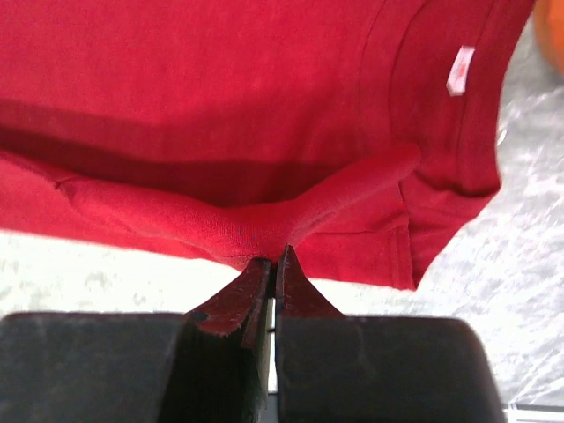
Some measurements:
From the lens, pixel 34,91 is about 0.223 m away.
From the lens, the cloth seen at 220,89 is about 0.223 m away.
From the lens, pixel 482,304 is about 0.306 m away.
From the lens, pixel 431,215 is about 0.254 m away.
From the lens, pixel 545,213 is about 0.265 m away.
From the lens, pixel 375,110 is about 0.230 m away.
